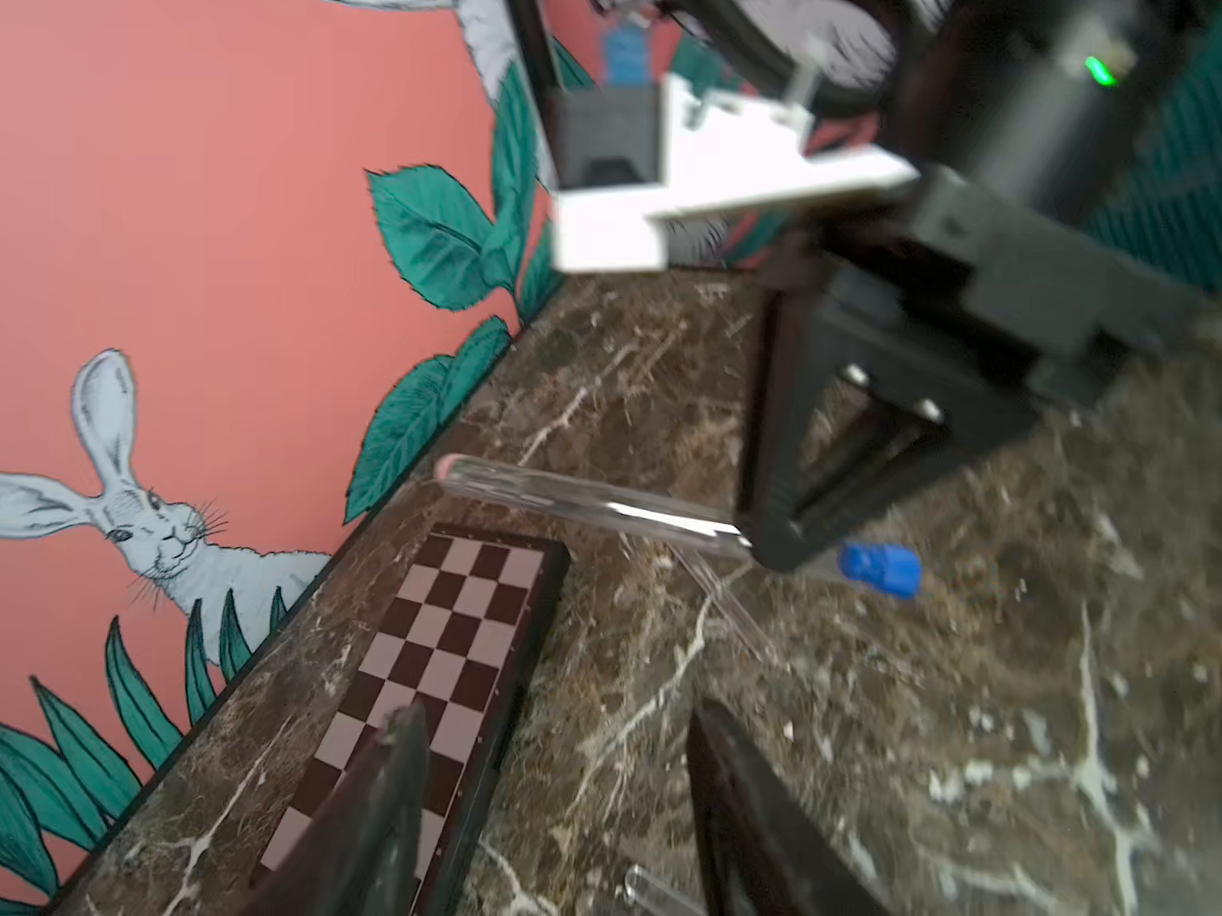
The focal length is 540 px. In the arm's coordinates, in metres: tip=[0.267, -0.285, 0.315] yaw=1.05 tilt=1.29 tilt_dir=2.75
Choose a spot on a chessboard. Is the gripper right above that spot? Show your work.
Chessboard: at (449, 659)
Going straight down, the gripper lands at: (786, 915)
Gap right in the image ≈ -0.214 m
Gap up in the image ≈ 0.154 m
Image right, in the arm's axes = (cos(yaw), sin(yaw)) = (cos(1.05), sin(1.05)) = (0.498, 0.867)
Image up, in the arm's axes = (-sin(yaw), cos(yaw)) = (-0.867, 0.498)
Move = gap right × image right + gap up × image up = -0.214 × (0.498, 0.867) + 0.154 × (-0.867, 0.498) = (-0.240, -0.109) m
New position = tip + move = (0.267, -0.285) + (-0.240, -0.109) = (0.027, -0.394) m
Length of the move = √((-0.240)² + (-0.109)²) = 0.264 m
Lined up (within 0.02 m)? 0.264 ≥ 0.02, so no
